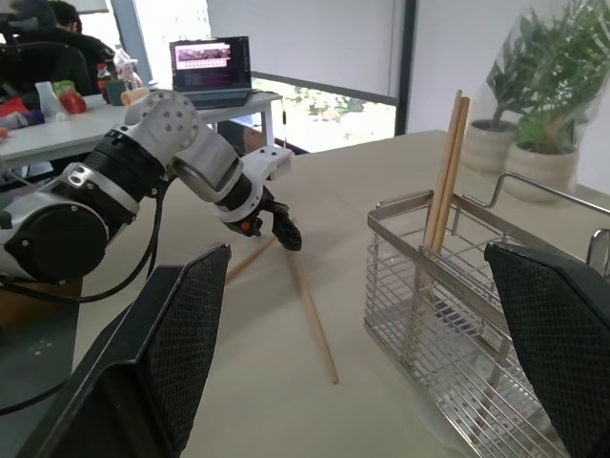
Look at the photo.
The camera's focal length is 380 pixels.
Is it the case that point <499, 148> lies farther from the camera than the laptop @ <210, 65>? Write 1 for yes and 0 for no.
0

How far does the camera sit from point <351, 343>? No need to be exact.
0.36 metres

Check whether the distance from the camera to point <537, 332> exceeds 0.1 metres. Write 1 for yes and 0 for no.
0

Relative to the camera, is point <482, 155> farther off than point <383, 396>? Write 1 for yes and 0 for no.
1

